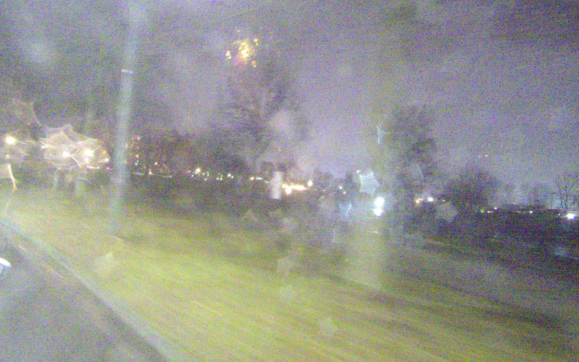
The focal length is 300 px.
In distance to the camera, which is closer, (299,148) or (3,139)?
(299,148)

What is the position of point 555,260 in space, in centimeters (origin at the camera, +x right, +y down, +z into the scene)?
(911, 236, 1026)

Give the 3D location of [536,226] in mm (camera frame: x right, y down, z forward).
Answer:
(11430, 1674, 13817)

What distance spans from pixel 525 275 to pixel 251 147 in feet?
42.8

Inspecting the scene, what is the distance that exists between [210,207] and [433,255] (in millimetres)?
9569

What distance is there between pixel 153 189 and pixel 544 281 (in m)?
20.7

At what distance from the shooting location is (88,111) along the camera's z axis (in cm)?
986

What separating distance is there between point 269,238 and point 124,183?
361cm

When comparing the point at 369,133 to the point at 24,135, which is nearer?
the point at 369,133

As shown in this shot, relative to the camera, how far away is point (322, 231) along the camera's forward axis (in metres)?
10.2

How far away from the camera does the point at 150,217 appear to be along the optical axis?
30.9ft

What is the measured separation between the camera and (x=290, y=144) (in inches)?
639

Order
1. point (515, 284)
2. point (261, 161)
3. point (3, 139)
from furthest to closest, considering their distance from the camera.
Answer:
1. point (3, 139)
2. point (261, 161)
3. point (515, 284)

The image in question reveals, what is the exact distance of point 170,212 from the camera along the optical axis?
10.7m

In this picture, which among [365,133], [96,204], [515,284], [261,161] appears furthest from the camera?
[261,161]

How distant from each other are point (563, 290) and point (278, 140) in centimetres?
1369

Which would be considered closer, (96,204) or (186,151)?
(96,204)

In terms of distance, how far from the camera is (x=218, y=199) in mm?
18090

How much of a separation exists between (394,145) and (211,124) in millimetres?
12808

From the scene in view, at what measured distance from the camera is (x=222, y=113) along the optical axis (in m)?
16.5

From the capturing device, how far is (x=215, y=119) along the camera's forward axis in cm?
1739

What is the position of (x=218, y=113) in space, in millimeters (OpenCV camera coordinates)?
(-3989, -4034, 16443)

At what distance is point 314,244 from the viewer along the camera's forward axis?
775 centimetres
